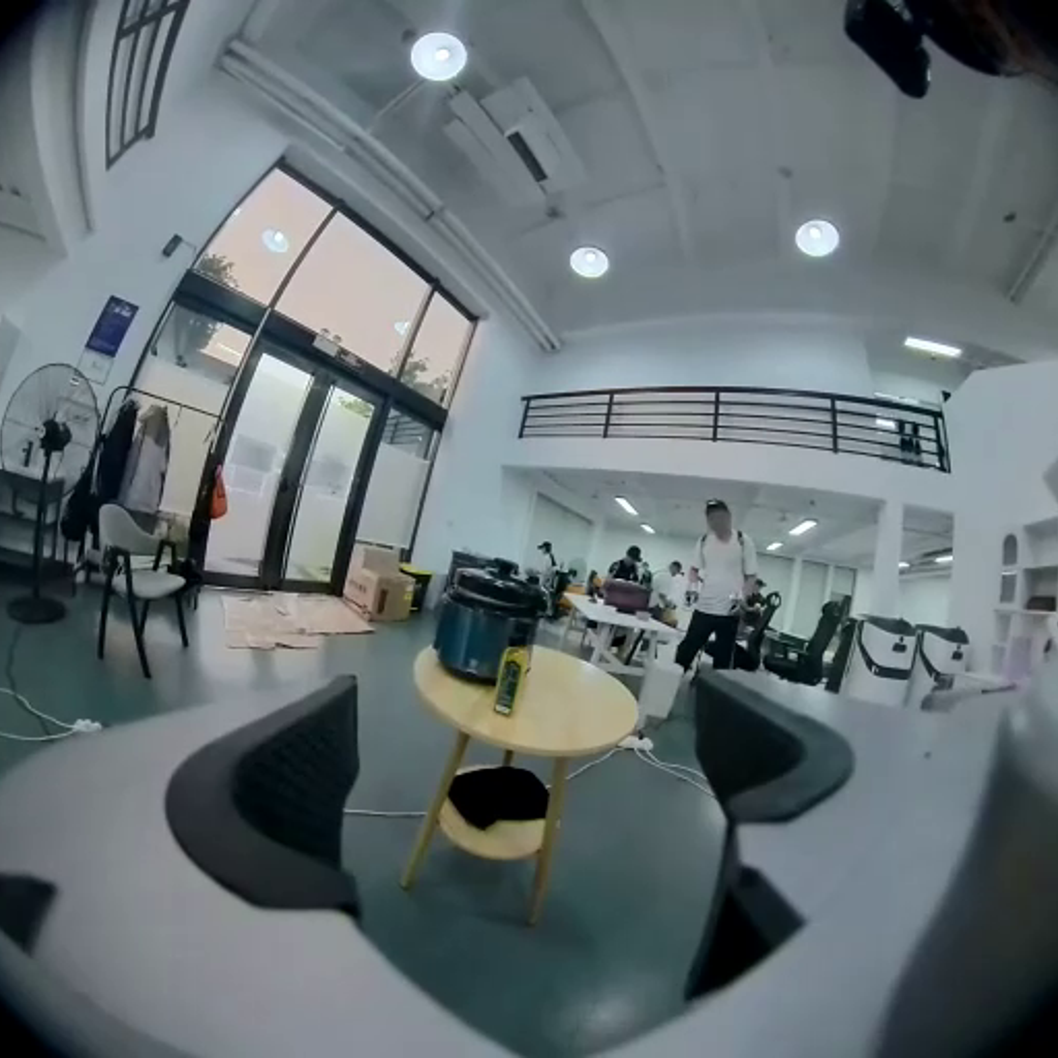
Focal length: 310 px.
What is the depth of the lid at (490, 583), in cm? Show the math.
Physical size ≈ 21.8 cm
Endpoints: (456, 575), (544, 596)
Apparent size = √((544 - 456)² + (596 - 575)²) = 90 px
Distance = focal length · physical size / apparent size = 310 · 21.8 / 90 = 75.1 cm
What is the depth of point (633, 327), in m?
4.430
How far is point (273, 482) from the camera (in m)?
2.577
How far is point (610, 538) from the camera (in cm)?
709.6
